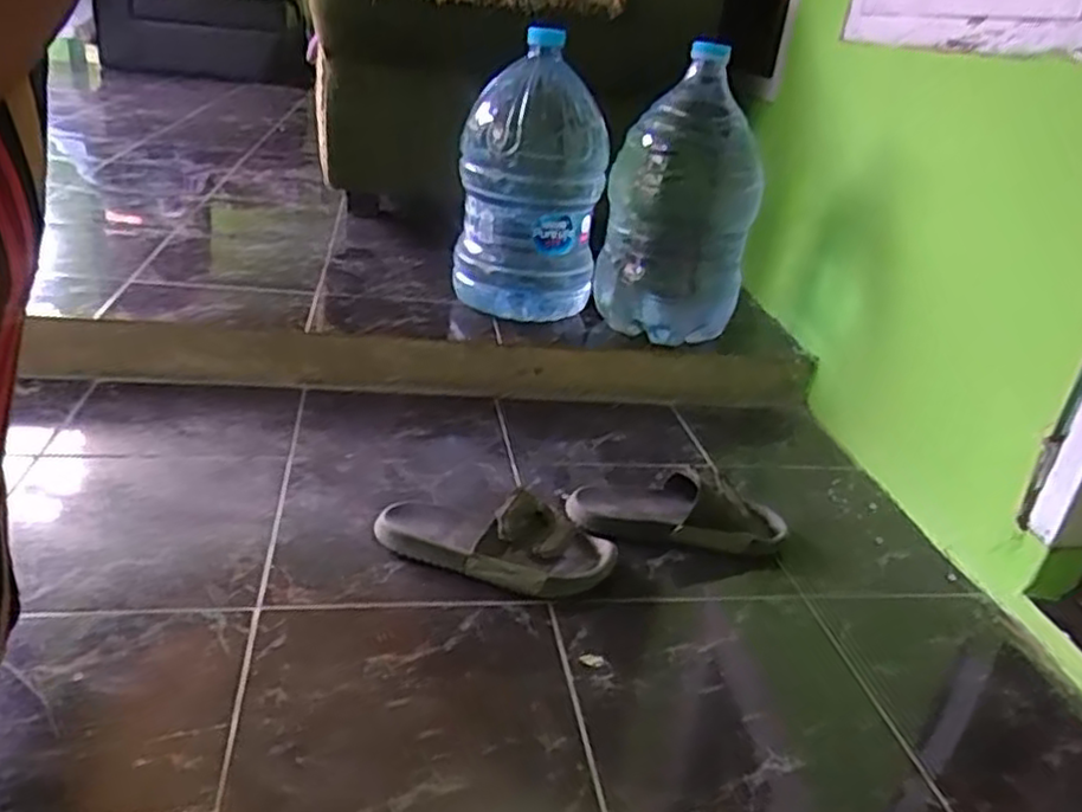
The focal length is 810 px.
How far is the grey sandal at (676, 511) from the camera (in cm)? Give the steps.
Endpoints: (565, 500), (788, 530)
Real span ≈ 27.9 cm
Span in pixels = √((788 − 565)² + (530 − 500)²) = 225 px
Depth = focal length × real span ÷ span in pixels = 810 × 27.9 ÷ 225 = 100.4 cm
